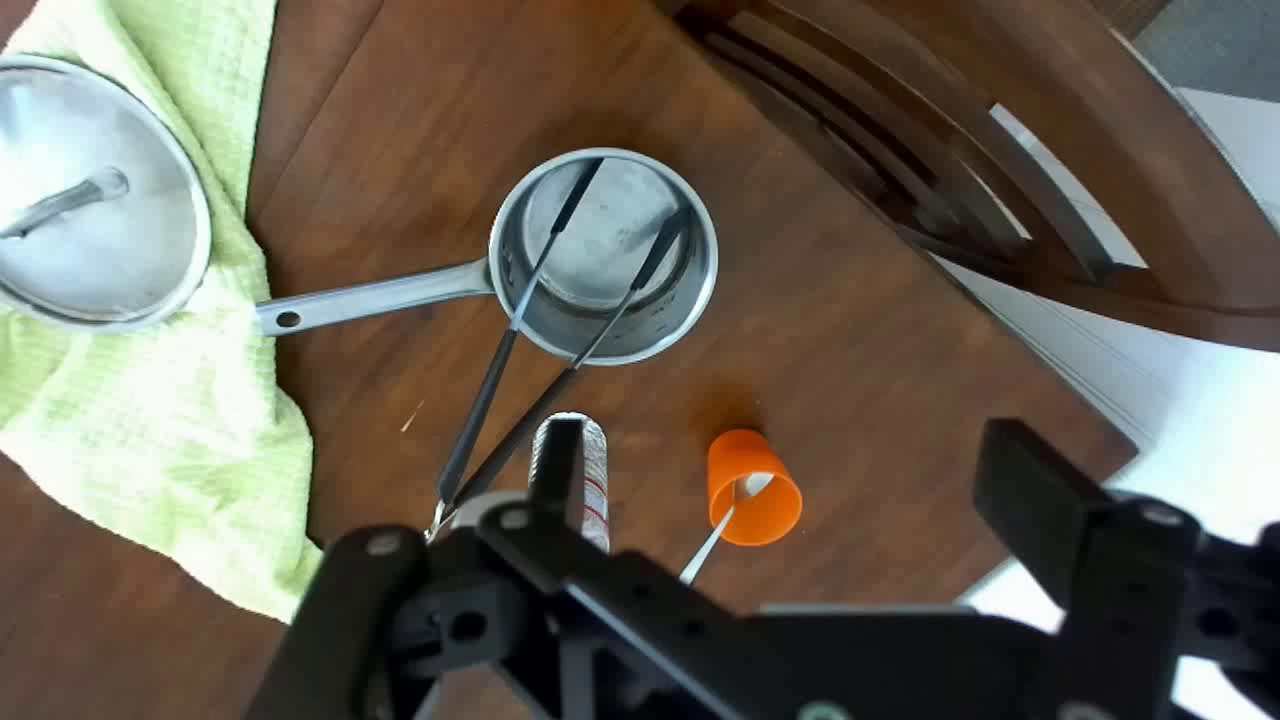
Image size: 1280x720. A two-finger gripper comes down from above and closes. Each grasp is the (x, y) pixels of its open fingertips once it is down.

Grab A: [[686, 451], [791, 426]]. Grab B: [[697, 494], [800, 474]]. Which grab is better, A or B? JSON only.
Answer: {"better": "B", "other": "slips"}

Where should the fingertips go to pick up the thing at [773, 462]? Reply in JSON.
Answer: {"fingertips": [[697, 504], [798, 472]]}

